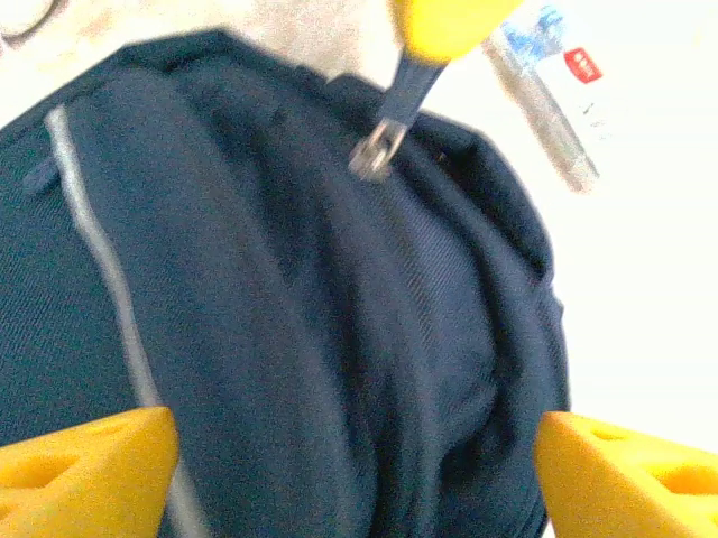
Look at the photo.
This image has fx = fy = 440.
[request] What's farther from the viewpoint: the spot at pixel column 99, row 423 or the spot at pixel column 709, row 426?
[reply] spot at pixel column 709, row 426
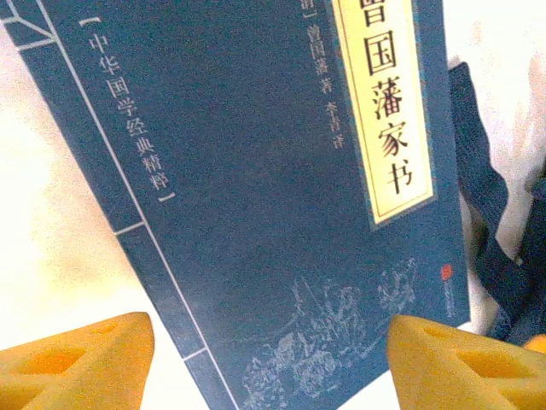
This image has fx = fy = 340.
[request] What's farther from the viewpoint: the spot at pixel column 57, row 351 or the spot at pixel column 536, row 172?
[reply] spot at pixel column 536, row 172
